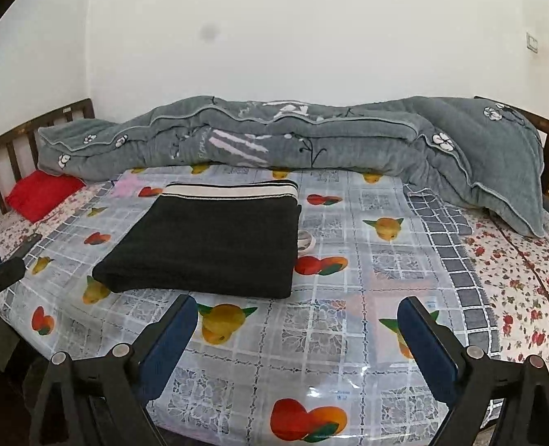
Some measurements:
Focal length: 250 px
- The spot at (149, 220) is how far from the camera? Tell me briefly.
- The depth at the spot at (149, 220) is 17.8 in.
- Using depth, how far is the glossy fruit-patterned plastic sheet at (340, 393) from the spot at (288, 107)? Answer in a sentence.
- The glossy fruit-patterned plastic sheet at (340, 393) and the spot at (288, 107) sit about 27.8 in from each other.
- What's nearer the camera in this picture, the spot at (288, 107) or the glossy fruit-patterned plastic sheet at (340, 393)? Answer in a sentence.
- Checking the spot at (288, 107) against the glossy fruit-patterned plastic sheet at (340, 393), the one with less depth is the glossy fruit-patterned plastic sheet at (340, 393).
